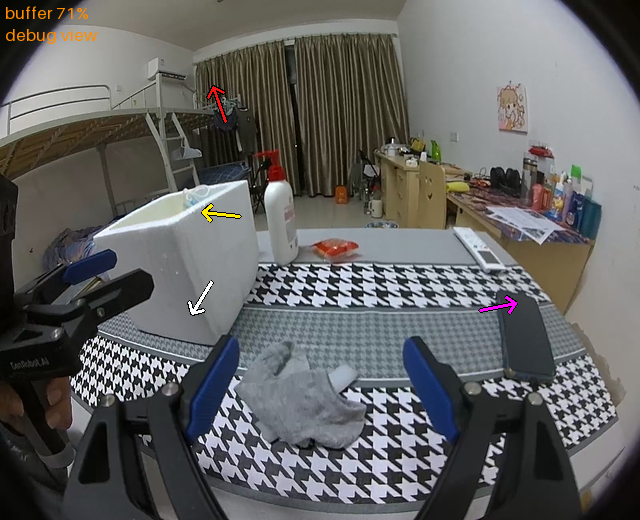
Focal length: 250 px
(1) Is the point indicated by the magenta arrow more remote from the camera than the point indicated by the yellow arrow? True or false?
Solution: True
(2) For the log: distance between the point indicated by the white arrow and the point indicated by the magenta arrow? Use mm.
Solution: 426
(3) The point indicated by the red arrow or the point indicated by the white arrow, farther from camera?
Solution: point indicated by the red arrow
